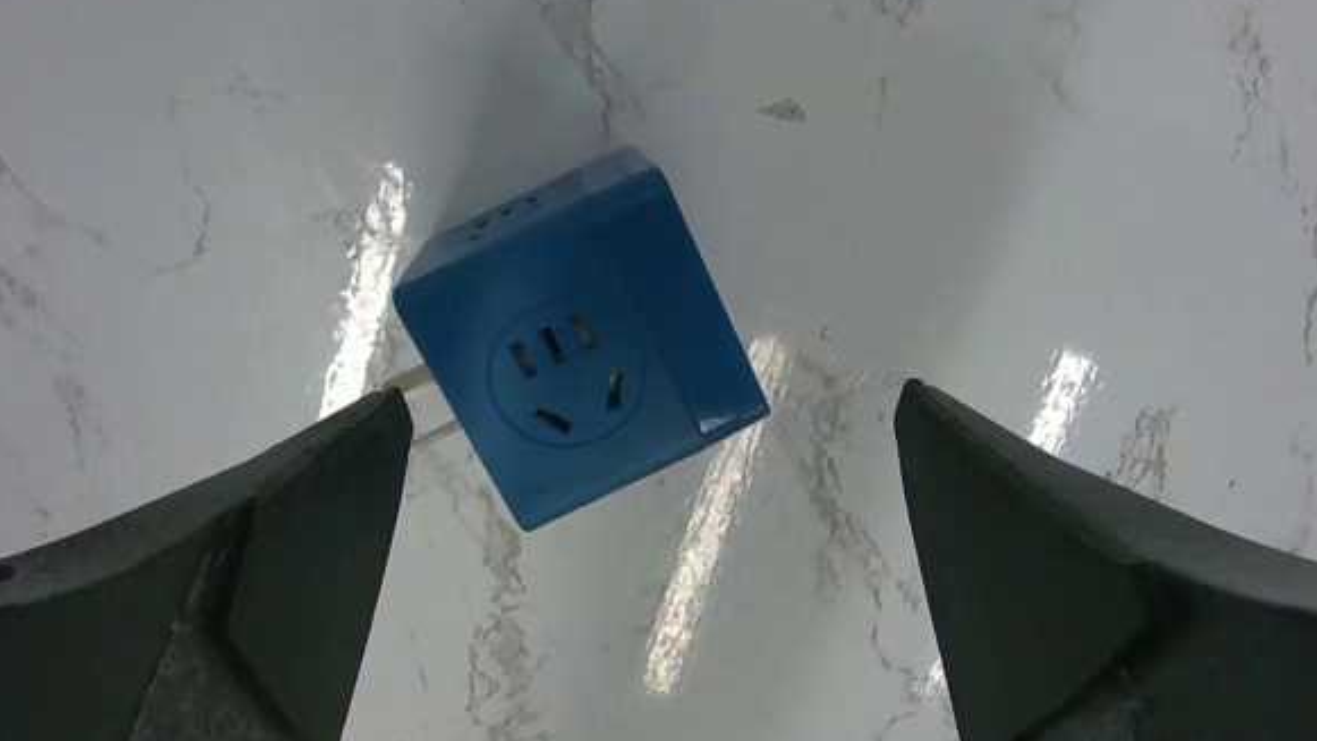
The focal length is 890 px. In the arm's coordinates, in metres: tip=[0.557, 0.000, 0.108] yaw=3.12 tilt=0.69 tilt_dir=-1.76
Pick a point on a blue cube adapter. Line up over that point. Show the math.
Blue cube adapter: at (567, 322)
Going straight down, the gripper lands at: (631, 361)
Gap right in the picture ≈ -0.012 m
Gap up in the picture ≈ 0.008 m
Picture right, in the arm's axes = (cos(yaw), sin(yaw)) = (cos(3.12), sin(3.12)) = (-1.000, 0.022)
Picture up, in the arm's axes = (-sin(yaw), cos(yaw)) = (-0.022, -1.000)
Move = gap right * picture right + gap up * picture up = -0.012 * (-1.000, 0.022) + 0.008 * (-0.022, -1.000) = (0.012, -0.008) m
Goal = tip + move = (0.557, 0.000) + (0.012, -0.008) = (0.569, -0.008) m
Distance to move = sqrt(0.012^2 + (-0.008)^2) = 0.014 m
Lined up to begin with (within 0.02 m)? 0.014 < 0.02, so yes
